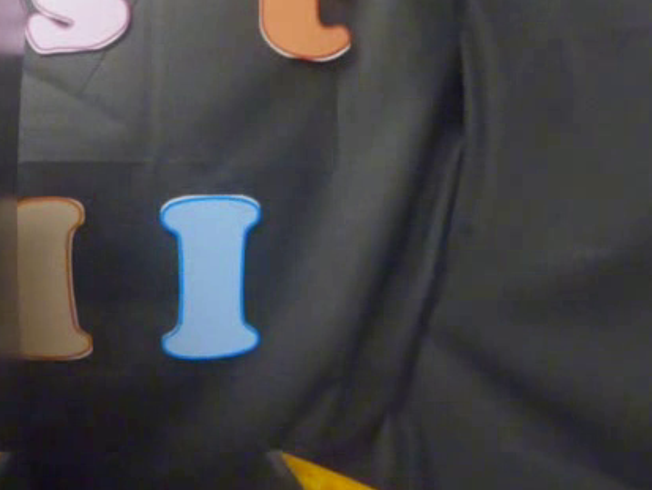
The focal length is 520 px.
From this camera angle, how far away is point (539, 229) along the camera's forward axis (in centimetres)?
76.8

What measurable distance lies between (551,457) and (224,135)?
773 millimetres

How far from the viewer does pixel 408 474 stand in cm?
93.9

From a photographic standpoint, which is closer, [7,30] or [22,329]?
[7,30]

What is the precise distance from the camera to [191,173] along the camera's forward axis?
2.569 feet

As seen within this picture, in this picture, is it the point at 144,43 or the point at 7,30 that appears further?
the point at 144,43

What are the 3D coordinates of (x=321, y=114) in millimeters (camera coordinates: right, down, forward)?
(1, -246, 842)

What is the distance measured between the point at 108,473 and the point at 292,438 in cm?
34.5

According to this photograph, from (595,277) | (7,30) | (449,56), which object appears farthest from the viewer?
(449,56)

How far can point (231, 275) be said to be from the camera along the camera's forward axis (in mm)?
818

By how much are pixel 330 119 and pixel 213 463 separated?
72.1cm

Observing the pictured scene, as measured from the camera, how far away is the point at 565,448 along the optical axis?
665 millimetres

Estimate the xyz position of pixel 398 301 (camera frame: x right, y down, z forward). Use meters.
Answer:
(0.132, 0.111, 0.913)

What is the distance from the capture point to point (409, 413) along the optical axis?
949mm

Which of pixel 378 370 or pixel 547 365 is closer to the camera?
pixel 547 365

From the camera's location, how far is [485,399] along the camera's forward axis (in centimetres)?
81.5

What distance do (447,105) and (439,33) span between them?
0.495ft

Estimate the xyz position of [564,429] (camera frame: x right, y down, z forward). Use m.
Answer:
(0.381, 0.295, 0.673)

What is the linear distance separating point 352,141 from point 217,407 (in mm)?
563

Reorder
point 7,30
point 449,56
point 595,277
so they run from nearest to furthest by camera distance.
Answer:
point 7,30 → point 595,277 → point 449,56

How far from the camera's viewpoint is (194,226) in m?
0.79

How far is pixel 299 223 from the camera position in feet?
2.79

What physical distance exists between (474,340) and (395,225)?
25.7 centimetres
